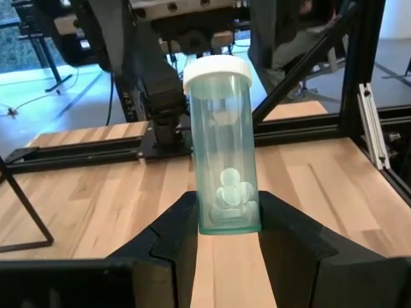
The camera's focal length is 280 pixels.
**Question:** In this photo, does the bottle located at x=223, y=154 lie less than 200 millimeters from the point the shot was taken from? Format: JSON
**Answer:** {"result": true}

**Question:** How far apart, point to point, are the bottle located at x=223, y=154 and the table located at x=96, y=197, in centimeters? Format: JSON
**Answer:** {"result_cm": 45.0}

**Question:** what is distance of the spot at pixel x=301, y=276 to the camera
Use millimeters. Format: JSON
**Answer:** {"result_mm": 67}

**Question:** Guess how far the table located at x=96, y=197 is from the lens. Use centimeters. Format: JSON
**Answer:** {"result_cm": 49.6}

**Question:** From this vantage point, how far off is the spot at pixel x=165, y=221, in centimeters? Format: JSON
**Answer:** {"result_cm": 7.8}

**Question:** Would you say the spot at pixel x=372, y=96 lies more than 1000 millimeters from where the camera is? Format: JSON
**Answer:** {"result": false}

